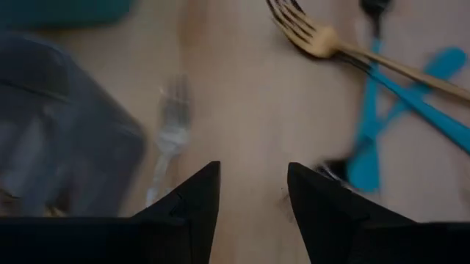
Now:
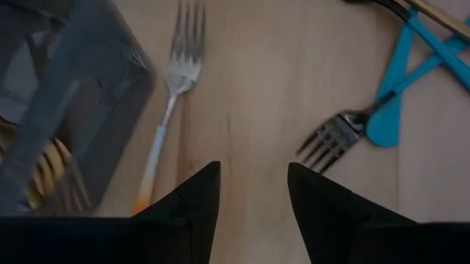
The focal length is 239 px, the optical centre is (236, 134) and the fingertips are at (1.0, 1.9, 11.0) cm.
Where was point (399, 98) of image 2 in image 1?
[374, 143]
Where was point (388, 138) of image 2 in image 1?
[369, 184]
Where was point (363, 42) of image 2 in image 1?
[332, 94]
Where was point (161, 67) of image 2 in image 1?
[151, 132]
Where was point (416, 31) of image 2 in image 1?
[378, 81]
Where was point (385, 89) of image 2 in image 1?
[359, 134]
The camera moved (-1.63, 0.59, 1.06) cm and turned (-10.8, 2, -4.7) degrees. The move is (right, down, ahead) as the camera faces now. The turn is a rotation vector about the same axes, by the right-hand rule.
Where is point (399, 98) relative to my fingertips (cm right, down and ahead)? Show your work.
In image 1: (374, 143)
Lens distortion: small
Without the rotation = (374, 143) rotated by (10.8, -2, 4.7) degrees = (365, 109)
Disparity in x = 365 - 399 = -34 px
Pixels from centre = 365 - 236 = 129 px
Depth = (focal length × move right - pixels from centre × move ahead) / disparity = (239 × (-1.63) - 129 × 1.06) / (-34) = (-389.57 - 136.74) / (-34) = -526.31 / (-34) = 15.5 cm
Right of the camera = (x - centre x) × depth / focal length = (399 - 236) × 15.5 / 239 = 10.6 cm
Down from the camera = (y - centre y) × depth / focal length = (98 - 134) × 15.5 / 239 = -2.3 cm
Offset = (right, down, depth) - fingertips = (10.6, -2.3, 15.5) - (1.0, 1.9, 11.0) = (9.6, -4.2, 4.5) cm
Would the fingertips close on that exact spot? no
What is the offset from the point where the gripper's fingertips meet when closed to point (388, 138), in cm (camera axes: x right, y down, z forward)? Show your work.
In image 1: (369, 184)
Lens distortion: small
Without the rotation = (369, 184) rotated by (10.8, -2, 4.7) degrees = (353, 148)
Disparity in x = 353 - 388 = -35 px
Pixels from centre = 353 - 236 = 117 px
Depth = (focal length × move right - pixels from centre × move ahead) / disparity = (239 × (-1.63) - 117 × 1.06) / (-35) = (-389.57 - 124.02) / (-35) = -513.59 / (-35) = 14.7 cm
Right of the camera = (x - centre x) × depth / focal length = (388 - 236) × 14.7 / 239 = 9.3 cm
Down from the camera = (y - centre y) × depth / focal length = (138 - 134) × 14.7 / 239 = 0.2 cm
Offset = (right, down, depth) - fingertips = (9.3, 0.2, 14.7) - (1.0, 1.9, 11.0) = (8.3, -1.7, 3.7) cm
Would the fingertips close on that exact spot? no
